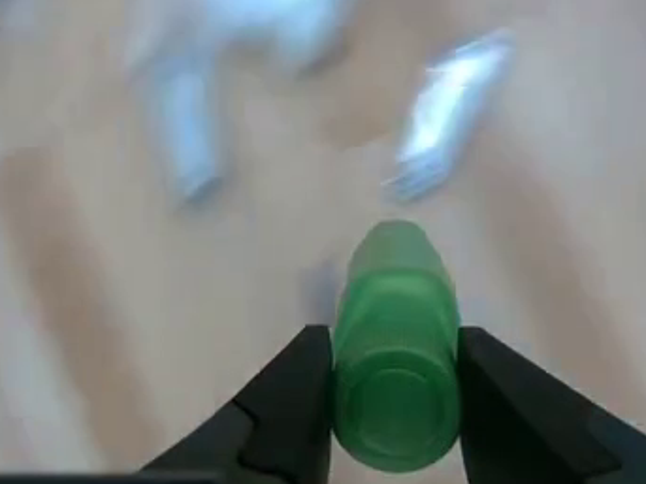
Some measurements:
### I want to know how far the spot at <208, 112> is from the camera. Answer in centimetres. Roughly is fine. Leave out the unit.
30

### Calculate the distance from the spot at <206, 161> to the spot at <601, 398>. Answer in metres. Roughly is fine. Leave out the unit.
0.22

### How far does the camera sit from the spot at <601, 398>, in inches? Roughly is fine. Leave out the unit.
11

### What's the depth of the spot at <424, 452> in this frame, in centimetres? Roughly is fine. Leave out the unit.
9

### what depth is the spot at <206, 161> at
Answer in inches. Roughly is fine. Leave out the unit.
12

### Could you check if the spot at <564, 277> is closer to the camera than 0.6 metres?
Yes.

